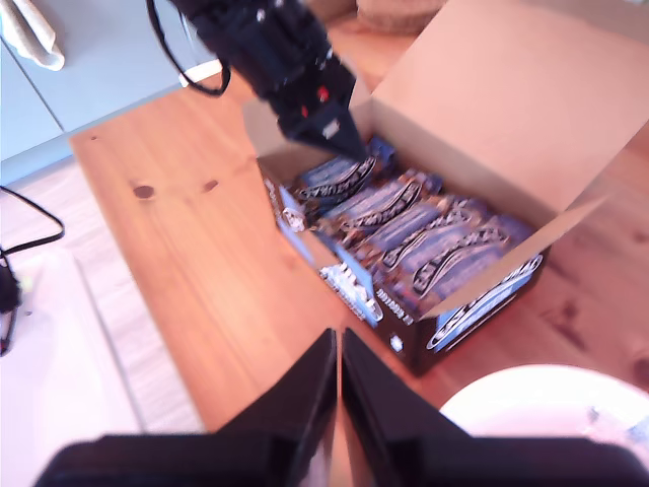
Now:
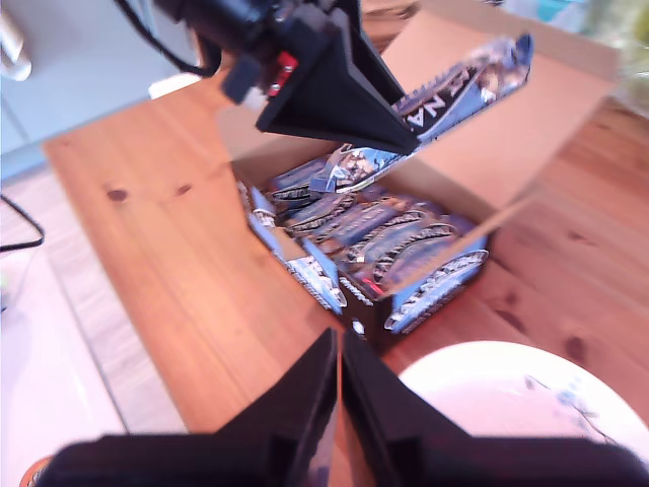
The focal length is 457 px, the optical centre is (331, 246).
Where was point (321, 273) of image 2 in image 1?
[356, 281]
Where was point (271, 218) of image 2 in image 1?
[300, 219]
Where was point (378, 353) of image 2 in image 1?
[416, 373]
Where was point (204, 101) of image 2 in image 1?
[231, 91]
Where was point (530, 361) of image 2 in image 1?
[594, 388]
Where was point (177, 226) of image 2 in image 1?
[204, 225]
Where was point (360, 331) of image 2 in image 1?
[398, 347]
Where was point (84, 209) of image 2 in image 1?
[110, 206]
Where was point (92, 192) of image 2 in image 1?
[119, 188]
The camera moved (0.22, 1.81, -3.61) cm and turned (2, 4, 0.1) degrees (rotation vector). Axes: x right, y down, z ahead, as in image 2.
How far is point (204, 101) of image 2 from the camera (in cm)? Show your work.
In image 1: (231, 91)
Lens distortion: small
Corrected for the turn = (231, 91) rotated by (-2, -4, -0.1) degrees = (198, 106)
Disparity in x = 198 − 204 = -6 px, too small to triangulate
Estimated depth ≈ 72.8 cm
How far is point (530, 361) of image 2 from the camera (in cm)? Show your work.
In image 1: (594, 388)
Lens distortion: small
Corrected for the turn = (594, 388) rotated by (-2, -4, -0.1) degrees = (556, 400)
Disparity in y = 400 − 361 = 39 px
Pixels from centre = 400 − 246 = 154 px
Depth = (focal length × move down − pixels from centre × move ahead) ÷ disparity = (457 × 1.81 − 154 × (-3.61)) ÷ 39 = (827.17 − (-555.94)) ÷ 39 = 1383.11 ÷ 39 = 35.5 cm
